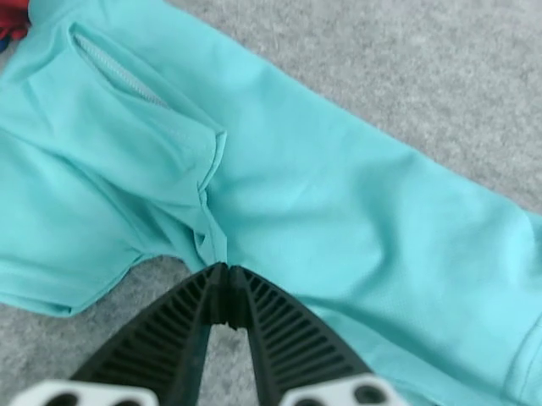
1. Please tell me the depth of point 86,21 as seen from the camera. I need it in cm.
roughly 23.4 centimetres
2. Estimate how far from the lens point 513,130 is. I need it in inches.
roughly 10.0 inches
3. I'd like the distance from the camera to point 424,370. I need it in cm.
roughly 18.3 centimetres
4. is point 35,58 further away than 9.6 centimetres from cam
yes
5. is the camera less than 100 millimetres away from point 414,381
no
